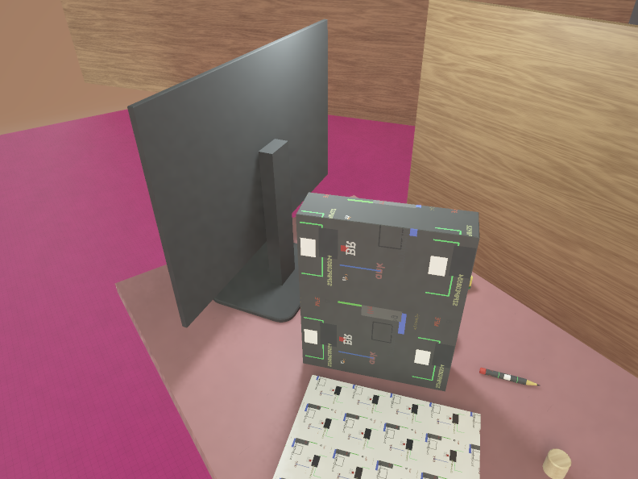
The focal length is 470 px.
* **the pen seen at 507,376 distance from the monitor seen at 238,173 (cm):** 51.0
* **pixel 377,371 distance from the box seen at 383,286 (cm):** 16.8
* **pixel 362,269 distance from the cylinder seen at 557,464 (cm):** 33.6
* **pixel 555,273 distance from pixel 300,169 (cm):** 59.7
* **pixel 500,106 distance from pixel 137,229 (cm):** 232.9
* **the box seen at 383,286 camera range (cm):** 61.3
* **proximity winner the pen seen at 507,376 vs the cylinder seen at 557,464:** cylinder
* **larger camera distance the monitor seen at 238,173 or pixel 555,273:** pixel 555,273
